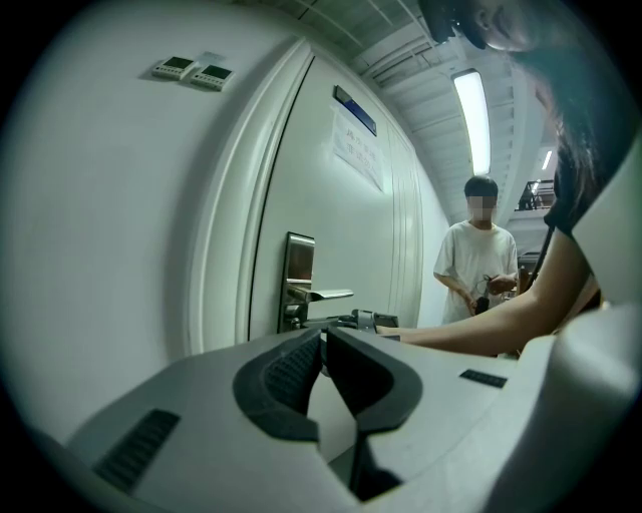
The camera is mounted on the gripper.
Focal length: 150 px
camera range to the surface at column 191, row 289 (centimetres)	19
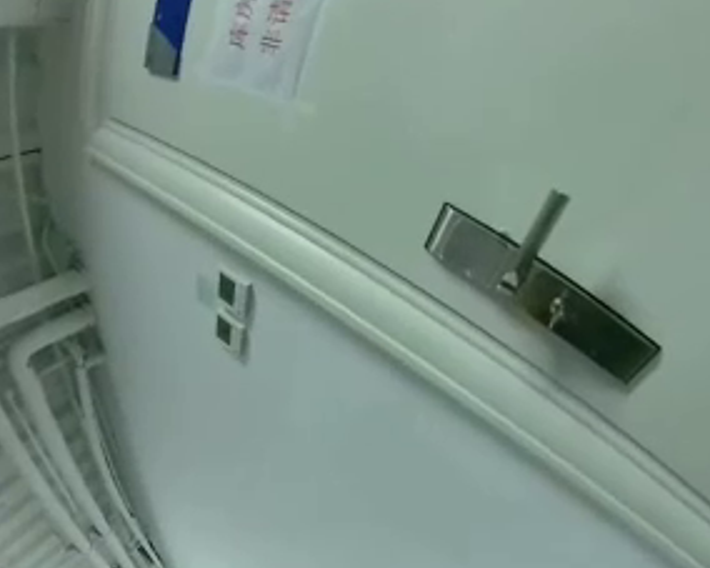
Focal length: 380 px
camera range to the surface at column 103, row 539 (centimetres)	185
